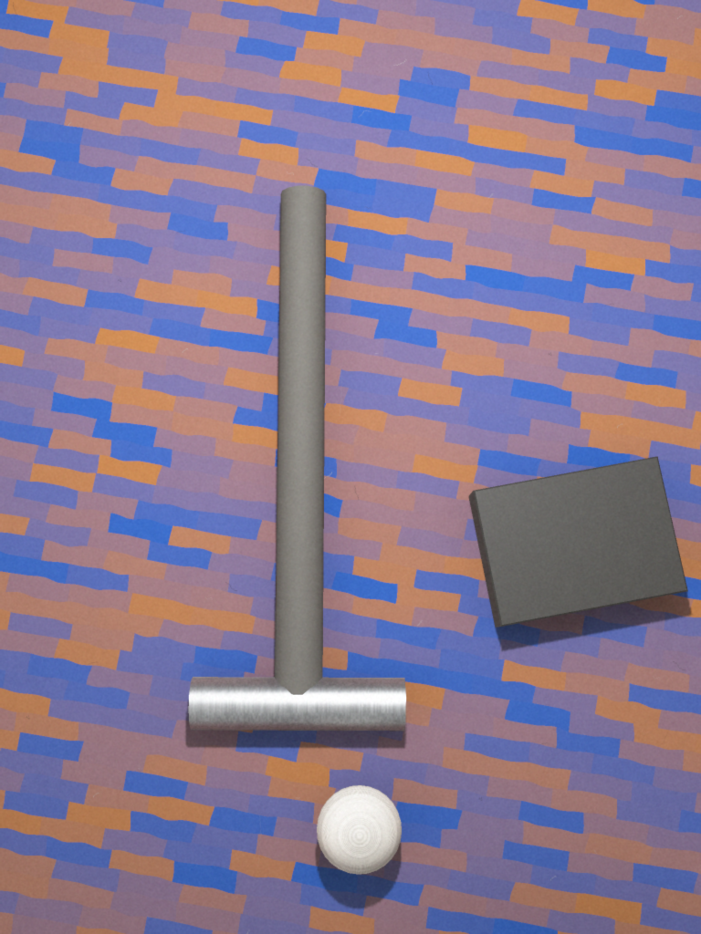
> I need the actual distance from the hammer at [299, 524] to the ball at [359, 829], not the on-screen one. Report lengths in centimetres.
Roughly 15.4 centimetres.
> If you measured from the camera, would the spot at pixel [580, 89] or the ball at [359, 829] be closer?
Looks like the ball at [359, 829].
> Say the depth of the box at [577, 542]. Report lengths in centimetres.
That's 62.5 centimetres.
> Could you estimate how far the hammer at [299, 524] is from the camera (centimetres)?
Roughly 62.7 centimetres.
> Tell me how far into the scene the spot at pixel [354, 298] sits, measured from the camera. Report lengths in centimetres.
Depth: 67.1 centimetres.
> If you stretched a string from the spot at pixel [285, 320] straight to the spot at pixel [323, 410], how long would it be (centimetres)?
Best guess: 5.2 centimetres.
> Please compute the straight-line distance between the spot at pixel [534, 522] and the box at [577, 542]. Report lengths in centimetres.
Around 2.4 centimetres, point to point.
